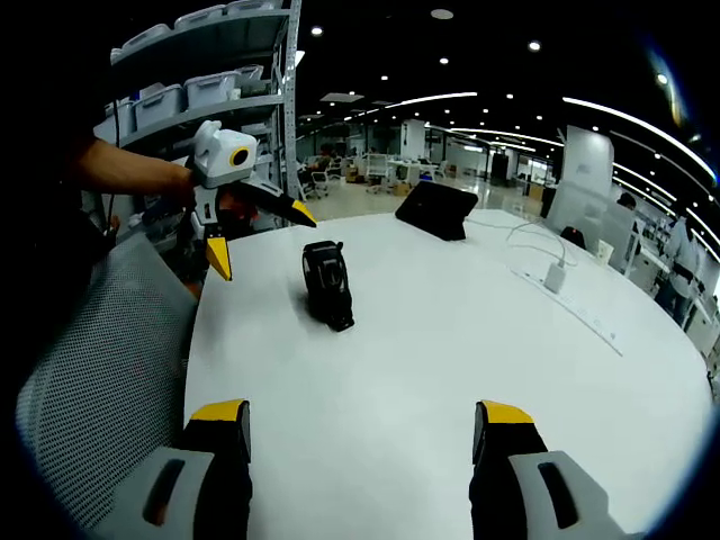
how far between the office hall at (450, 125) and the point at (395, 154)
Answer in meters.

1.72 metres

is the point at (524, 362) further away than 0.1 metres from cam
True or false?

true

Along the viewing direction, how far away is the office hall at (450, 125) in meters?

4.62 metres

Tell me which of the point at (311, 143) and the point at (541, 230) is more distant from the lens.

the point at (311, 143)

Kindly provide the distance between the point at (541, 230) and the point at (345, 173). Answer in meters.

4.67 metres

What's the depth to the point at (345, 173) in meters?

4.72 metres

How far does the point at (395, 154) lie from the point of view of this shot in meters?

4.88 metres

